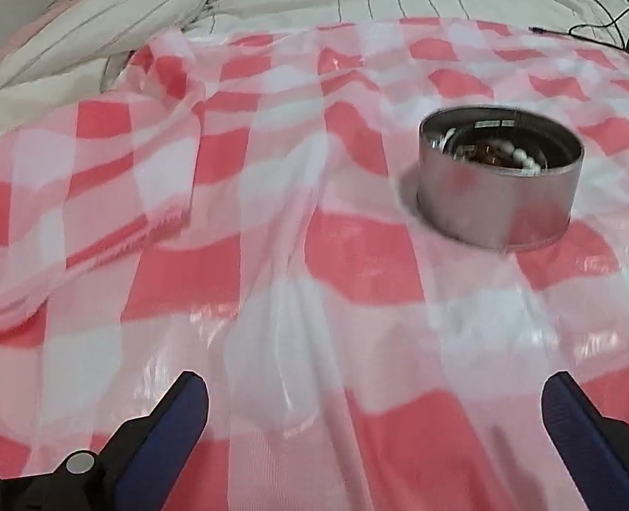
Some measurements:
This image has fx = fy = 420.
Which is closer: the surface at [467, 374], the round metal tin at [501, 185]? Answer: The surface at [467, 374]
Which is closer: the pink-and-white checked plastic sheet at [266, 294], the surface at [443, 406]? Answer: The surface at [443, 406]
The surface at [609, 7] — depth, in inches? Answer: 22.8in
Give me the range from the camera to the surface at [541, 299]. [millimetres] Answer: 173mm
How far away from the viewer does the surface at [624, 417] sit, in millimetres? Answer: 120mm
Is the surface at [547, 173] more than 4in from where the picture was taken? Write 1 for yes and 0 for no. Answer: 1
